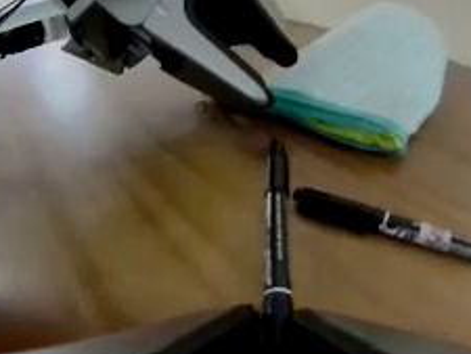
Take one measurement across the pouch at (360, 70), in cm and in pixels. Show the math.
Real span ≈ 12.4 cm
Endpoints: (308, 46), (435, 106)
Apparent span = √((435 - 308)² + (106 - 46)²) = 140 px
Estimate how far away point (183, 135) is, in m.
0.228
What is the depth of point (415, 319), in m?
0.117
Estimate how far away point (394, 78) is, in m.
0.248
